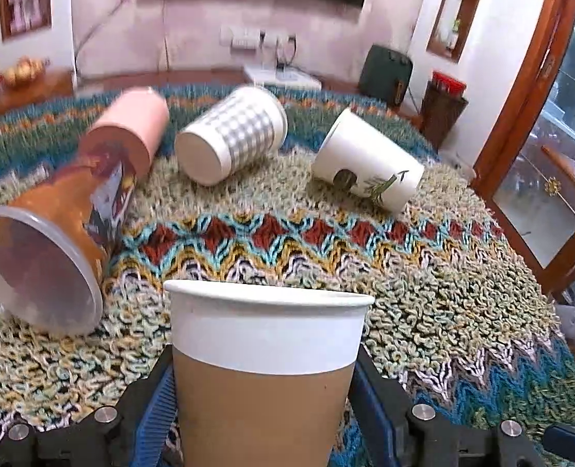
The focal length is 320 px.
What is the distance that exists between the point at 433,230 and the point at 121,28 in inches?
64.01

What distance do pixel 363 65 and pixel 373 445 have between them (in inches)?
76.76

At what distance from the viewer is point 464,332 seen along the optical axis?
0.689ft

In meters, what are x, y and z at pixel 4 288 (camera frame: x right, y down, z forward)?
(-0.172, 0.028, 0.133)

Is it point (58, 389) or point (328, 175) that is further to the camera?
point (328, 175)

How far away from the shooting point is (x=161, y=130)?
0.888 ft

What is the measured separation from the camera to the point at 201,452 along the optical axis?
0.077 meters

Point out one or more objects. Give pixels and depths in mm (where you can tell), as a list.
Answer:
- brown-sleeved white paper cup (266, 399): 72 mm
- clear printed plastic cup (54, 245)
- pink cup (133, 127): 221 mm
- woven cloth (441, 297): 230 mm
- checked cup (231, 133): 242 mm
- white leaf-print cup (366, 160): 256 mm

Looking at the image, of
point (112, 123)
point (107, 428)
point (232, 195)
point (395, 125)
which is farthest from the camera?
point (395, 125)

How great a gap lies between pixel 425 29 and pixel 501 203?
3.717ft

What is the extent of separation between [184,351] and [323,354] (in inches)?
1.49

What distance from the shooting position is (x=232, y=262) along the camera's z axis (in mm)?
217

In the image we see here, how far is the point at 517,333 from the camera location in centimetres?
21.8

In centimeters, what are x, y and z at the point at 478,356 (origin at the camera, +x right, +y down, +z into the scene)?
(15.0, 8.9, 19.8)

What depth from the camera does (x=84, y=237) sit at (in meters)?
0.132

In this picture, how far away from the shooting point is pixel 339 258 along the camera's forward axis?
0.788 ft

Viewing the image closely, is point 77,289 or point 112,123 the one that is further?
point 112,123

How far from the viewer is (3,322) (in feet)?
0.459
